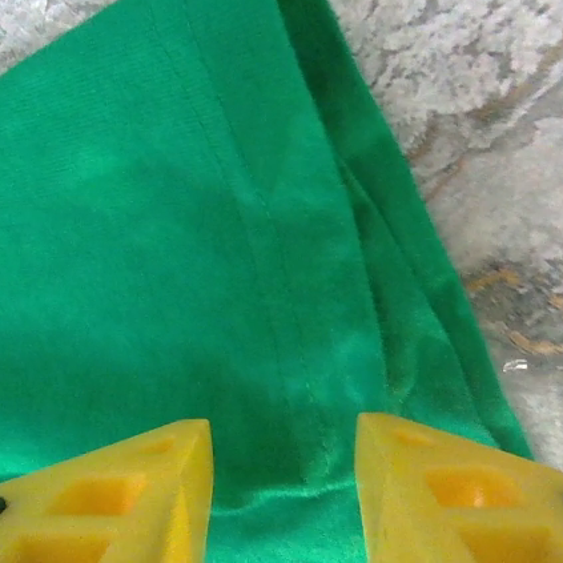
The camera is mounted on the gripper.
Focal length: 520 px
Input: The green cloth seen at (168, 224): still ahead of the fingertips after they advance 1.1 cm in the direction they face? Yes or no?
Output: Yes
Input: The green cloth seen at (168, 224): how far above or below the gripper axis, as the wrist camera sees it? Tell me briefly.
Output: 3.3 cm up.
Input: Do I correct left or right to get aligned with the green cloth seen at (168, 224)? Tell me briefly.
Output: Left.
